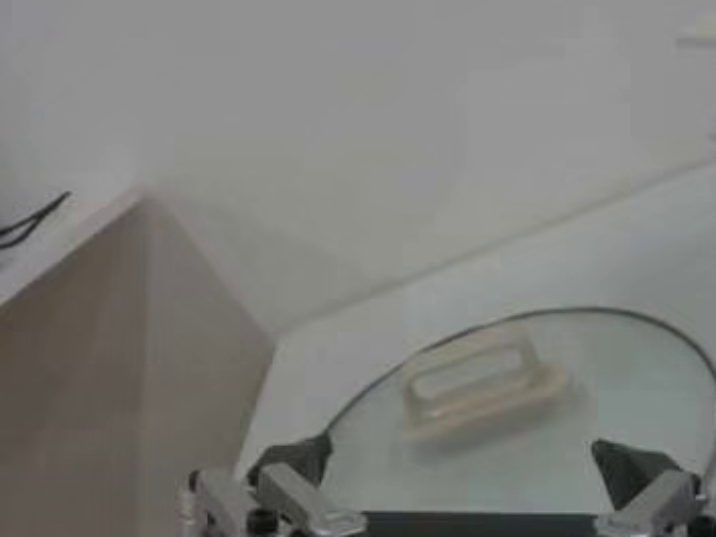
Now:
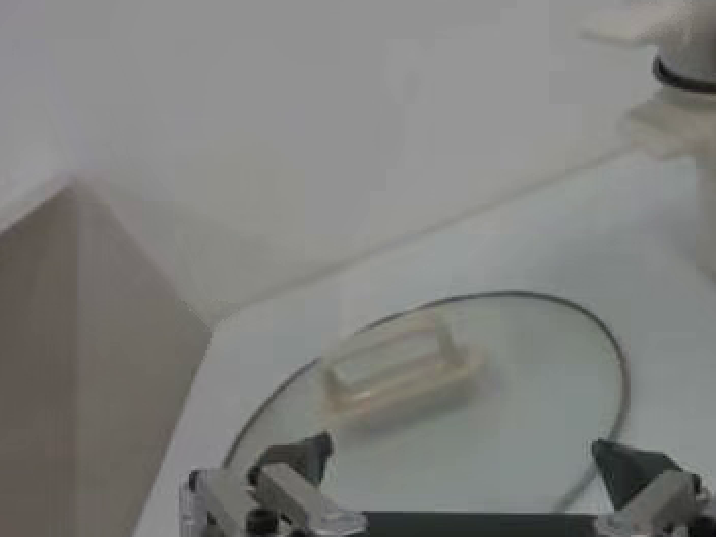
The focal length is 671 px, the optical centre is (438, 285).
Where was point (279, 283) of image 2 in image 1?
[344, 297]
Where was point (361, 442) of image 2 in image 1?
[438, 458]
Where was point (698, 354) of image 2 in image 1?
out of view
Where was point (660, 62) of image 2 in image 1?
out of view
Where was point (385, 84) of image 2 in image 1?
[455, 97]
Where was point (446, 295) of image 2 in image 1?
[519, 311]
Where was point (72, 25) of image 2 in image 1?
[151, 41]
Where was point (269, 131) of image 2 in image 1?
[339, 144]
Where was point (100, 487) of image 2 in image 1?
[163, 498]
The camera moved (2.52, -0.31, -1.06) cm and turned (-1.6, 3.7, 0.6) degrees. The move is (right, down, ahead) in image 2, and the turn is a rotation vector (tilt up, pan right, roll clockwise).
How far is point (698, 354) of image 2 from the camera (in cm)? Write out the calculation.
Same point in image 1: out of view, so can't triangulate
Estimated depth ≈ 39.3 cm
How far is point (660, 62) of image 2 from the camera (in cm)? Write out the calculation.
Same point in image 1: out of view, so can't triangulate
Estimated depth ≈ 39.5 cm
